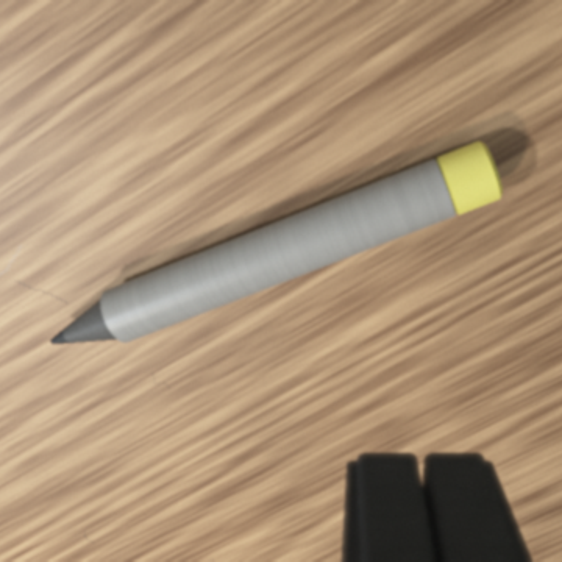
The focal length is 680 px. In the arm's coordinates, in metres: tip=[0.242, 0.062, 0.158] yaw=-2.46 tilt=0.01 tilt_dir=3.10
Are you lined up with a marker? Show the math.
Marker: at (292, 247)
Going straight down, the gripper lands at: (371, 239)
Error right in the picture ≈ -0.020 m
Error up in the picture ≈ 0.004 m
Picture right, in the arm's axes = (cos(yaw), sin(yaw)) = (cos(-2.46), sin(-2.46)) = (-0.777, -0.630)
Picture up, in the arm's axes = (-sin(yaw), cos(yaw)) = (0.630, -0.777)
Move = error right · picture right + error up · picture up = -0.020 · (-0.777, -0.630) + 0.004 · (0.630, -0.777) = (0.018, 0.009) m
Target = tip + move = (0.242, 0.062) + (0.018, 0.009) = (0.260, 0.071) m
Length of the move = √(0.018² + 0.009²) = 0.02012 m
Lined up (within 0.02 m)? 0.02012 ≥ 0.02, so no
